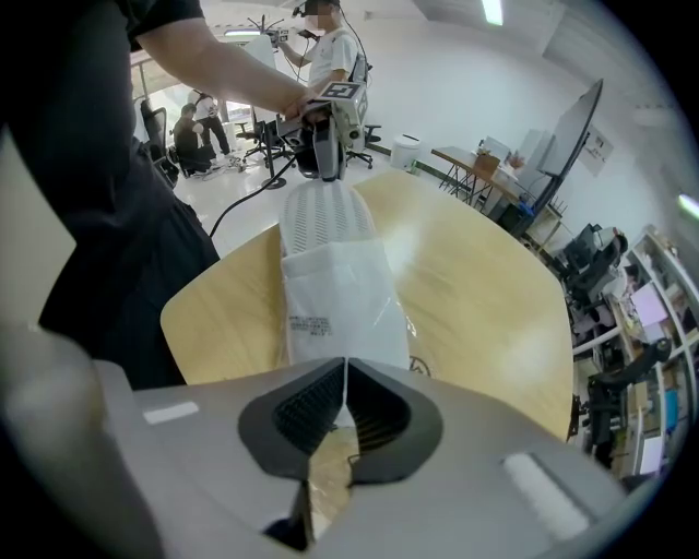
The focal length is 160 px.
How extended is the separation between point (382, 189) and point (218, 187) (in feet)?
8.14

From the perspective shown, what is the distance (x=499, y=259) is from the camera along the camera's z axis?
255 mm

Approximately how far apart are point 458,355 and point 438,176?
10.787 ft

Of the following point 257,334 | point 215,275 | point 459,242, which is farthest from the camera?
point 459,242

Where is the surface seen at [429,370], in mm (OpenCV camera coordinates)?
(80, 92, 138)

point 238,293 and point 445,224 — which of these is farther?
point 445,224

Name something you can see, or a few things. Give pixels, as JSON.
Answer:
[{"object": "plastic bag", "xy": [340, 295]}]

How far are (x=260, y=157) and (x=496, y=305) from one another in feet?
10.96

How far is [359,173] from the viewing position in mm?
2095

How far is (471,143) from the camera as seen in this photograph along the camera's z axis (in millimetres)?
1745

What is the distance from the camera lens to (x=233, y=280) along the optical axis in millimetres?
171

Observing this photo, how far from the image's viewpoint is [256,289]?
168 mm

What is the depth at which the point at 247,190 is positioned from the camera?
5.497 ft

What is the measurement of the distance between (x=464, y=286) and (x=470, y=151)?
10.061ft

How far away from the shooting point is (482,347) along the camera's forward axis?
155 mm

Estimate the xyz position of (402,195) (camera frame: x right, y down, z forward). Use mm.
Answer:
(118, -173, 327)

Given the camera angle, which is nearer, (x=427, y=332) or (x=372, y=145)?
(x=427, y=332)

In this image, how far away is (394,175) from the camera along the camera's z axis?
1.300 feet
